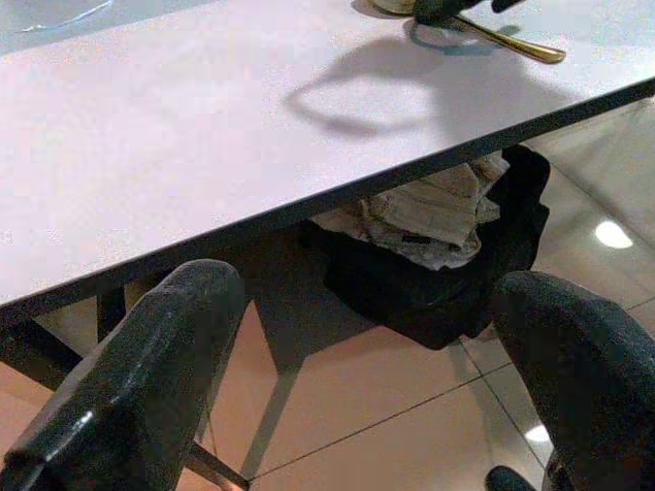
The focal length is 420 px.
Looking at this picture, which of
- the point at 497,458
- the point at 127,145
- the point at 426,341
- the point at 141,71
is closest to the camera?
the point at 127,145

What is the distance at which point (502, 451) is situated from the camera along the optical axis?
751mm

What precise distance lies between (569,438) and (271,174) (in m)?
0.19

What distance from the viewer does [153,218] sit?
0.22m

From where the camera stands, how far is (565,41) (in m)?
0.30

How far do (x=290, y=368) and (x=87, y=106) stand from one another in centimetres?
68.8

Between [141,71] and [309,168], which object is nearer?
[309,168]

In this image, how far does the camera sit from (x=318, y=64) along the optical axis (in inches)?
12.02

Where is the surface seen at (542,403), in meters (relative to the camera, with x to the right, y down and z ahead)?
(0.043, 0.032, 0.083)

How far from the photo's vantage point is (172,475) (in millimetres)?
72

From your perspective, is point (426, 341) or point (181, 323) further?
point (426, 341)

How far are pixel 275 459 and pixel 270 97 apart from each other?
28.07 inches

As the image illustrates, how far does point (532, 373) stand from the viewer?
0.09m

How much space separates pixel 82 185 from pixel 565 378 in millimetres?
260

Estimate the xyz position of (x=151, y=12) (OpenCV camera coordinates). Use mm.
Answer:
(-171, -225, 405)

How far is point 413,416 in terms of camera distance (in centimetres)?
80.3

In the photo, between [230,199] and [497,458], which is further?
[497,458]

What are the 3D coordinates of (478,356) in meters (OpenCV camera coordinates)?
(0.309, 0.227, 0.853)

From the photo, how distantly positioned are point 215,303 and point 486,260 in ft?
2.64

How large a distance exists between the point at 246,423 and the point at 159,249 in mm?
718

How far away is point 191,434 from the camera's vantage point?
0.263 feet

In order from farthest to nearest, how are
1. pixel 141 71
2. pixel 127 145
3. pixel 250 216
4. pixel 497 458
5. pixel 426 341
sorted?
1. pixel 426 341
2. pixel 497 458
3. pixel 141 71
4. pixel 127 145
5. pixel 250 216

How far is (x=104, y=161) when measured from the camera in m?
0.26
